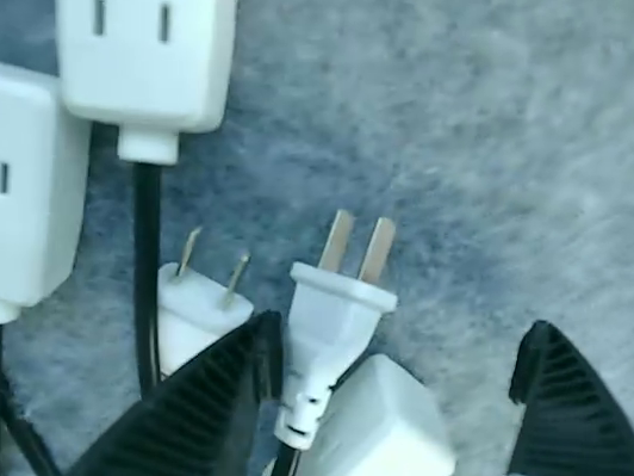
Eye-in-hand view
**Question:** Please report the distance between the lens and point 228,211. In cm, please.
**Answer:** Its depth is about 12.9 cm.

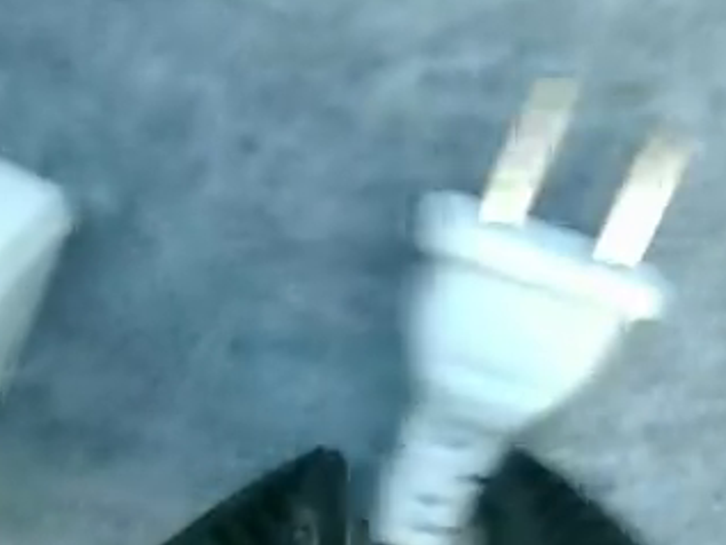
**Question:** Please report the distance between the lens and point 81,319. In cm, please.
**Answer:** Its depth is about 11.4 cm.

